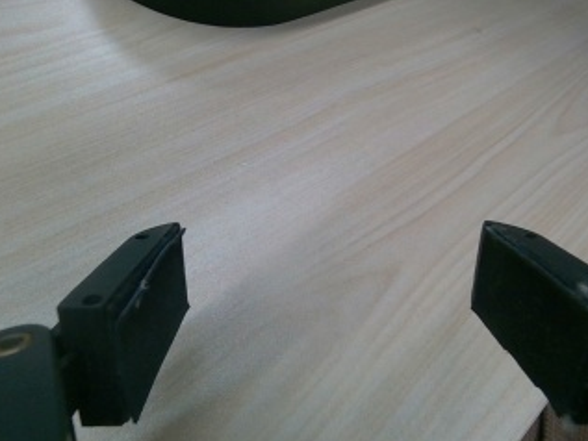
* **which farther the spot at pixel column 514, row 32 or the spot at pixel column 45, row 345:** the spot at pixel column 514, row 32
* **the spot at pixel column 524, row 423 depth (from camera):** 13.9 cm
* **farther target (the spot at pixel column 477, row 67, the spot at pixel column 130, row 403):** the spot at pixel column 477, row 67
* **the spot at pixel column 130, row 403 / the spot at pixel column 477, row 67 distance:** 24.2 cm
